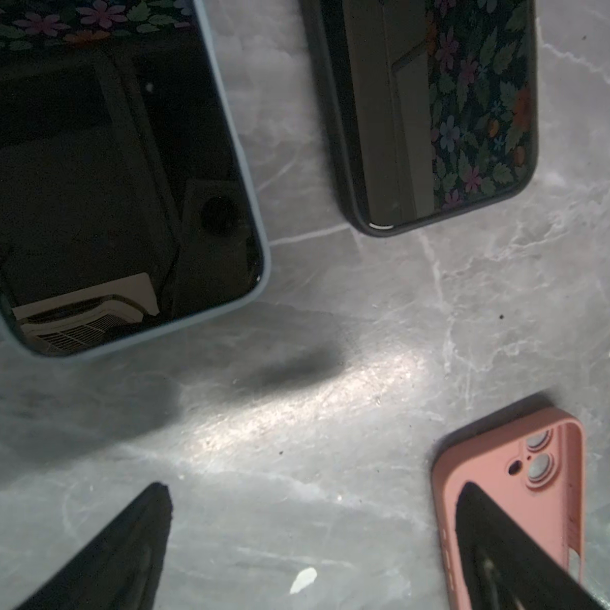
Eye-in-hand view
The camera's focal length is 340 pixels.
Which horizontal direction does the pink case near (534, 464) take toward the blue-rimmed phone near (59, 184) in this image, right or left?
[1] left [2] right
-> 1
Camera stays still; the dark phone near (428, 116) moves. Right or left to be horizontally centred?
[1] right [2] left
-> 2
Up or down in the image: which way must the pink case near (534, 464) move to reach the dark phone near (428, 116)?
[1] down [2] up
-> 2
Is the pink case near (534, 464) closer to the camera than the dark phone near (428, 116)? Select closer if so, farther if not.
[1] farther [2] closer
-> 1
